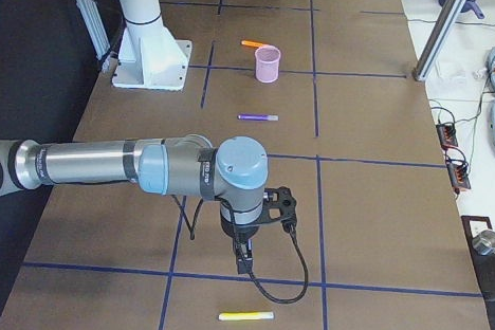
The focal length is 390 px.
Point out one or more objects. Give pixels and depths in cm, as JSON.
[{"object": "aluminium frame post", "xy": [421, 72], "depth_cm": 141.1}]
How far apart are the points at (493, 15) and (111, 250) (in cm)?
197.1
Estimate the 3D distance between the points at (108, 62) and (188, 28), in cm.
37.1
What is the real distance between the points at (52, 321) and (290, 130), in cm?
86.9
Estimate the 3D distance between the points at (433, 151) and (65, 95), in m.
1.279
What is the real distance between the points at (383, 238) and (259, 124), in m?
0.532
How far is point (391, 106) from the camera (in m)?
1.369
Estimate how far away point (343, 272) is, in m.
1.028
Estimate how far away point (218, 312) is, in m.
0.965
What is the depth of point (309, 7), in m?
1.706
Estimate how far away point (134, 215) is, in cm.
112.2
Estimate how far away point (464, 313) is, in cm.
96.5
